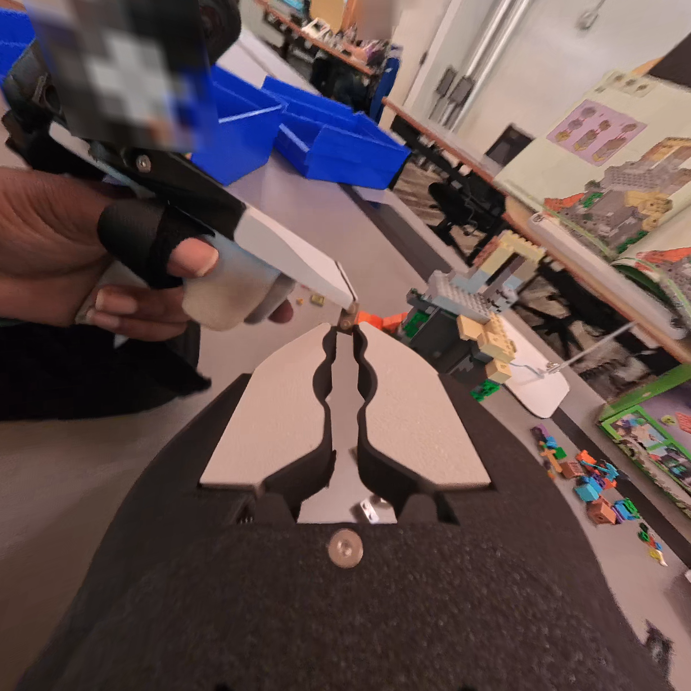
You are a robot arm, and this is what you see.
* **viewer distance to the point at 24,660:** 12.5 centimeters
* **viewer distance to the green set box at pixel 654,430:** 40.0 centimeters
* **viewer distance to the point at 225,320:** 13.0 centimeters
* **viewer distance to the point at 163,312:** 15.3 centimeters
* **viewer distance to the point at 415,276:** 51.8 centimeters
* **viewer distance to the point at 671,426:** 38.8 centimeters
